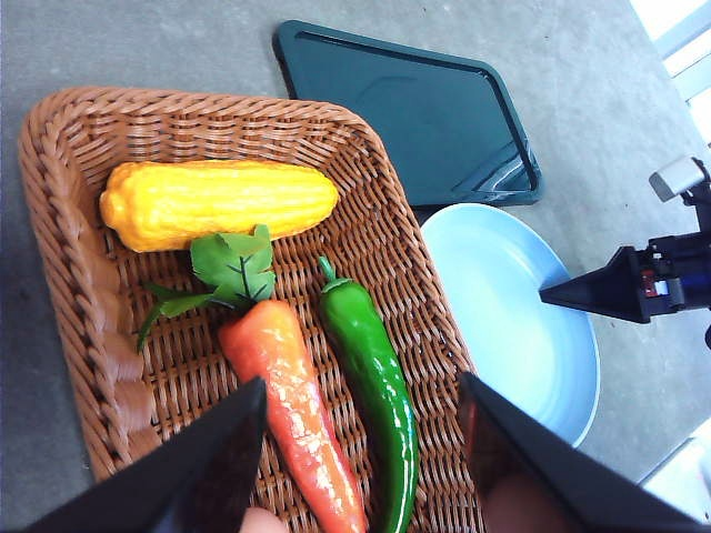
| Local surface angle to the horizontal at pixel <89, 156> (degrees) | 69 |
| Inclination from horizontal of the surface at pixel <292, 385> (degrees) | 18 |
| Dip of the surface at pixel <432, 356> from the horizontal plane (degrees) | 62 |
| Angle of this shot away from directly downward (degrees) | 39 |
